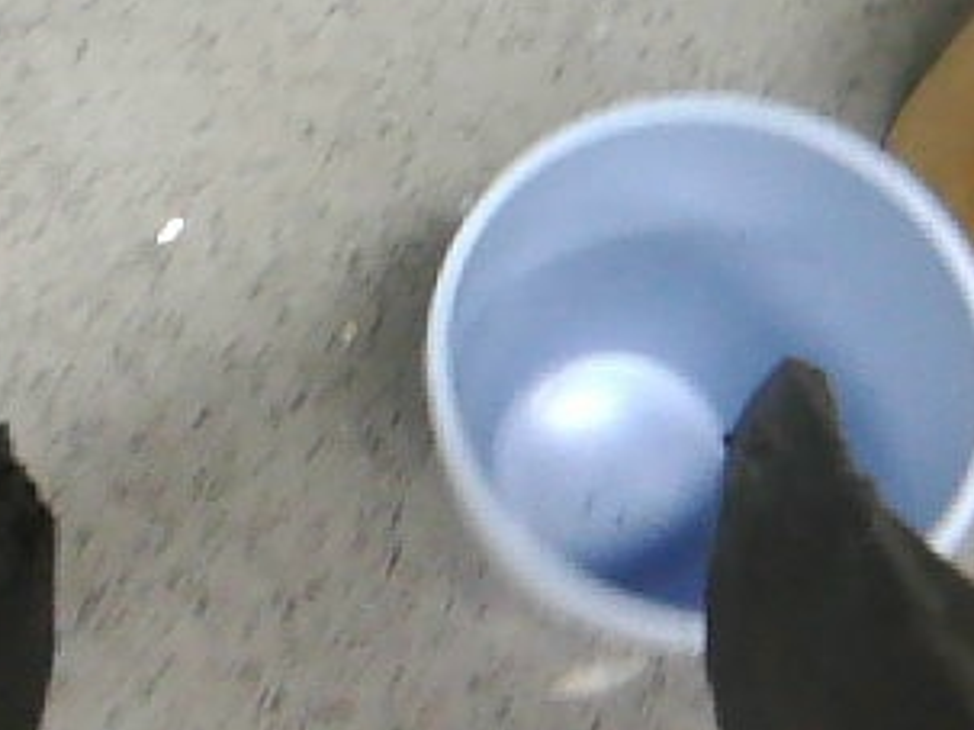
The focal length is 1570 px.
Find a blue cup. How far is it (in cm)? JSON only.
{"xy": [686, 239], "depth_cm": 26.1}
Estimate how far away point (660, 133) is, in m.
0.228
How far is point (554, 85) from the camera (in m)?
0.344
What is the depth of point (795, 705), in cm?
10.1
